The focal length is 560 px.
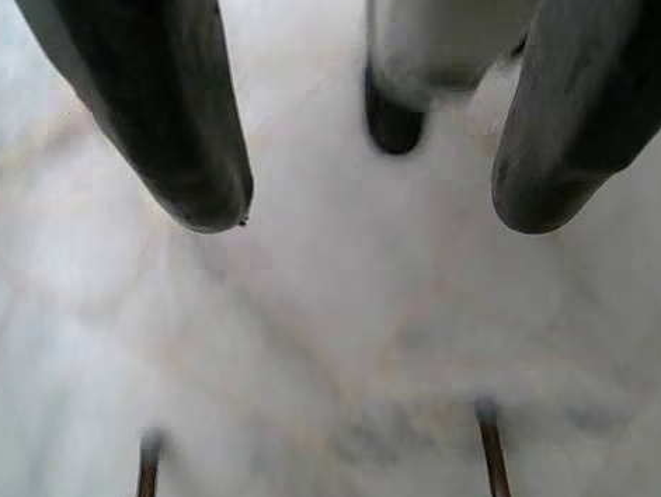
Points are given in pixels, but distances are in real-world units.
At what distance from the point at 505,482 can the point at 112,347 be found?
47.9cm

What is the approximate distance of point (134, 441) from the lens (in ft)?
2.22

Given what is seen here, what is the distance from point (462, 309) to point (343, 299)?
0.14 m

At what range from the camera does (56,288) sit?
2.168 ft

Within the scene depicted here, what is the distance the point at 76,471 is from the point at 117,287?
0.23 meters

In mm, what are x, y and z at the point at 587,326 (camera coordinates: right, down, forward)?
(310, 94, 657)

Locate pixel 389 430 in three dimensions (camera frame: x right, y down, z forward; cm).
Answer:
(7.1, 22.0, 67.1)

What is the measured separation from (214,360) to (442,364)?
10.66 inches

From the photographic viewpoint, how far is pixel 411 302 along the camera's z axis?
25.73 inches

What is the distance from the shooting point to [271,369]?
664mm

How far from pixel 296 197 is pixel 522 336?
12.38 inches

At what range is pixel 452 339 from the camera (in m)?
0.66

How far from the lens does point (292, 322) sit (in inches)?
25.91

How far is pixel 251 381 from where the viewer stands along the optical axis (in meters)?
0.67

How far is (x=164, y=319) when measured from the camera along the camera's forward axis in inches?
26.00

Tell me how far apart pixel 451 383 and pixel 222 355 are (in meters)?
0.27

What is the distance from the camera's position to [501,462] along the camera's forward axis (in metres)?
0.63

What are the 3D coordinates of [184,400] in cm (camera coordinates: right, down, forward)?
(-17.3, 18.1, 66.9)
